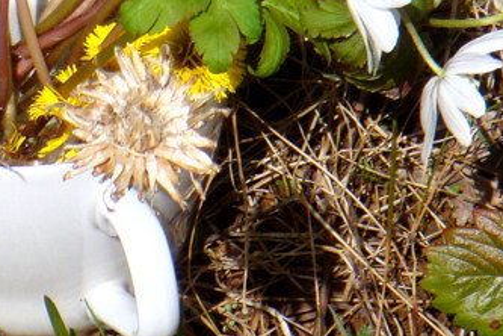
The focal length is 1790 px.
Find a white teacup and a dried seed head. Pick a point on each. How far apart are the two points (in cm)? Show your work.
White teacup: pixel (14, 205), depth ≈ 36.8 cm
Dried seed head: pixel (141, 126), depth ≈ 34.5 cm
Gap across the image ≈ 3.2 cm
Depth gap = 36.8 − 34.5 = 2.3 cm
Total distance = √(gap across the image² + depth gap²) = √(3.2² + 2.3²) = 3.9 cm
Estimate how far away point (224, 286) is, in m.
0.456
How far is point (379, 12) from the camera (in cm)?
35.1
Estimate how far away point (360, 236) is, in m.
0.464
